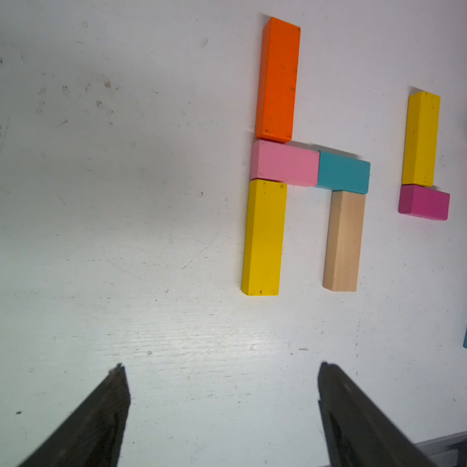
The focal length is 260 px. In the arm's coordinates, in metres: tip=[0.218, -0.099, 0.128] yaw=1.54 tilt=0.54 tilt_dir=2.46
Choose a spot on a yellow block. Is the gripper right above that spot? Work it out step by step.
Yellow block: pixel (267, 195)
Where the gripper would land: (178, 291)
Gap right in the image ≈ 0.071 m
Gap up in the image ≈ 0.071 m
Image right, in the arm's axes = (cos(yaw), sin(yaw)) = (cos(1.54), sin(1.54)) = (0.031, 1.000)
Image up, in the arm's axes = (-sin(yaw), cos(yaw)) = (-1.000, 0.031)
Move = gap right × image right + gap up × image up = 0.071 × (0.031, 1.000) + 0.071 × (-1.000, 0.031) = (-0.069, 0.073) m
Target = tip + move = (0.218, -0.099) + (-0.069, 0.073) = (0.149, -0.026) m
Distance to move = √((-0.069)² + 0.073²) = 0.100 m
Lined up (within 0.02 m)? 0.100 ≥ 0.02, so no
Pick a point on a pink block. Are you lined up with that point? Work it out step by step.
Pink block: pixel (288, 164)
Where the gripper would land: (178, 291)
Gap right in the image ≈ 0.089 m
Gap up in the image ≈ 0.095 m
Image right, in the arm's axes = (cos(yaw), sin(yaw)) = (cos(1.54), sin(1.54)) = (0.031, 1.000)
Image up, in the arm's axes = (-sin(yaw), cos(yaw)) = (-1.000, 0.031)
Move = gap right × image right + gap up × image up = 0.089 × (0.031, 1.000) + 0.095 × (-1.000, 0.031) = (-0.092, 0.092) m
Target = tip + move = (0.218, -0.099) + (-0.092, 0.092) = (0.126, -0.007) m
Distance to move = √((-0.092)² + 0.092²) = 0.130 m
Lined up (within 0.02 m)? 0.130 ≥ 0.02, so no
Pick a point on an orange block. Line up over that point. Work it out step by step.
Orange block: pixel (280, 51)
Where the gripper would land: (178, 291)
Gap right in the image ≈ 0.082 m
Gap up in the image ≈ 0.180 m
Image right, in the arm's axes = (cos(yaw), sin(yaw)) = (cos(1.54), sin(1.54)) = (0.031, 1.000)
Image up, in the arm's axes = (-sin(yaw), cos(yaw)) = (-1.000, 0.031)
Move = gap right × image right + gap up × image up = 0.082 × (0.031, 1.000) + 0.180 × (-1.000, 0.031) = (-0.177, 0.088) m
Target = tip + move = (0.218, -0.099) + (-0.177, 0.088) = (0.041, -0.011) m
Distance to move = √((-0.177)² + 0.088²) = 0.198 m
Already lined up (within 0.02 m)? 0.198 ≥ 0.02, so no
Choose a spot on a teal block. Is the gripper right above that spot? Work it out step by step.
Teal block: pixel (342, 172)
Where the gripper would land: (178, 291)
Gap right in the image ≈ 0.147 m
Gap up in the image ≈ 0.092 m
Image right, in the arm's axes = (cos(yaw), sin(yaw)) = (cos(1.54), sin(1.54)) = (0.031, 1.000)
Image up, in the arm's axes = (-sin(yaw), cos(yaw)) = (-1.000, 0.031)
Move = gap right × image right + gap up × image up = 0.147 × (0.031, 1.000) + 0.092 × (-1.000, 0.031) = (-0.087, 0.150) m
Target = tip + move = (0.218, -0.099) + (-0.087, 0.150) = (0.131, 0.051) m
Distance to move = √((-0.087)² + 0.150²) = 0.173 m
Lined up (within 0.02 m)? 0.173 ≥ 0.02, so no
